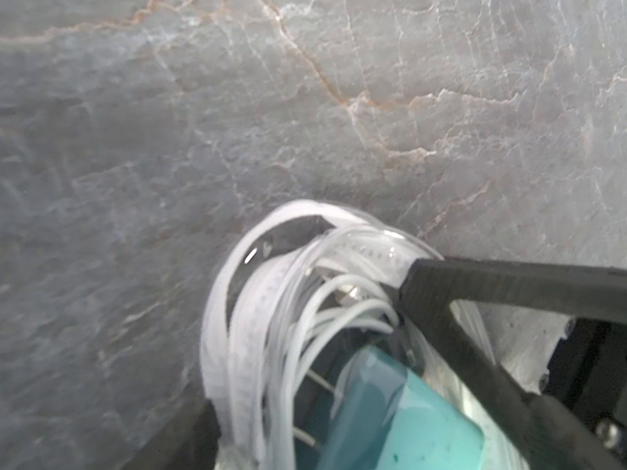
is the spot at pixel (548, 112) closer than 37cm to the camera Yep
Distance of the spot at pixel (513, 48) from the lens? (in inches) Approximately 6.9in
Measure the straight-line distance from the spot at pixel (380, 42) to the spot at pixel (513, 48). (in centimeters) Approximately 8.1cm
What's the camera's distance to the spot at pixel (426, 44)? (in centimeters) Approximately 15.1cm
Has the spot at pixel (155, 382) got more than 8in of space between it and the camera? Nope
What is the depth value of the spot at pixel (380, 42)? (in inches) Approximately 5.5in
